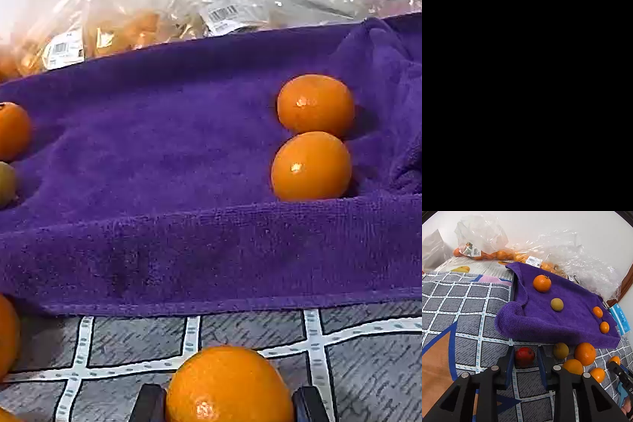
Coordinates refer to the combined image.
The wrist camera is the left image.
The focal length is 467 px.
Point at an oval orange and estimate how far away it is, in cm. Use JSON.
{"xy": [229, 409], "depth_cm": 10.1}
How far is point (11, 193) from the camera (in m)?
0.23
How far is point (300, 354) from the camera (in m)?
0.15
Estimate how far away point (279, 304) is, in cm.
15.9
